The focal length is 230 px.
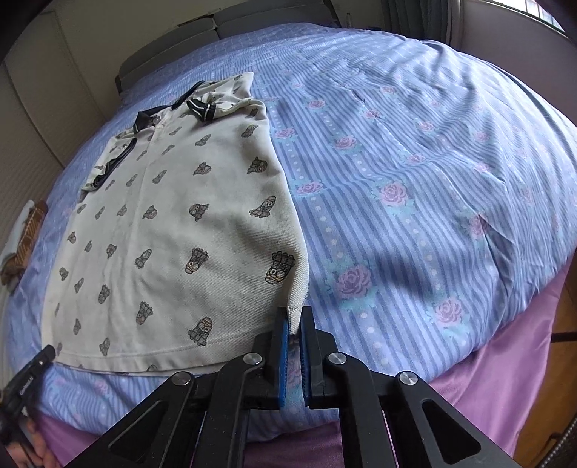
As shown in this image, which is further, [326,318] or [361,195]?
[361,195]

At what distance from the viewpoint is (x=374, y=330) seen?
11.0 centimetres

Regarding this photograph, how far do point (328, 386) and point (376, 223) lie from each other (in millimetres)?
103

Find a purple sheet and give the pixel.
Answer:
(489,386)

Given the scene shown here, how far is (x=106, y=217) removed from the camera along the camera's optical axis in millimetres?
237

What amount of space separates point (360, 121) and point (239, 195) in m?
0.151

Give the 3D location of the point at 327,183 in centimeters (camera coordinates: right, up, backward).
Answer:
(3.1, 4.1, -18.0)

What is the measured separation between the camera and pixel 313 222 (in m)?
0.151

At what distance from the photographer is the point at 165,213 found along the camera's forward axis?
0.203 m

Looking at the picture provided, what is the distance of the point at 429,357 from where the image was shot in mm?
95

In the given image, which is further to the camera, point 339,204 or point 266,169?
point 266,169

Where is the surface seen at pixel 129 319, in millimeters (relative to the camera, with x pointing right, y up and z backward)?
(-136, -70, -154)

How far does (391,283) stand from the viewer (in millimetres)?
121

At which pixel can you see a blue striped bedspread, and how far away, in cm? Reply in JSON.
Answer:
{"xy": [421, 172], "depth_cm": 15.5}

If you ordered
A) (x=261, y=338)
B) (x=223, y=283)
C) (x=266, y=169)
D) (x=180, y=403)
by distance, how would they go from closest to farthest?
(x=180, y=403), (x=261, y=338), (x=223, y=283), (x=266, y=169)

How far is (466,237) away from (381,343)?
92mm

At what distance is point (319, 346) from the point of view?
86 millimetres

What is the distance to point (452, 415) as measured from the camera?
0.125 feet

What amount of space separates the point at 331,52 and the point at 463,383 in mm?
599
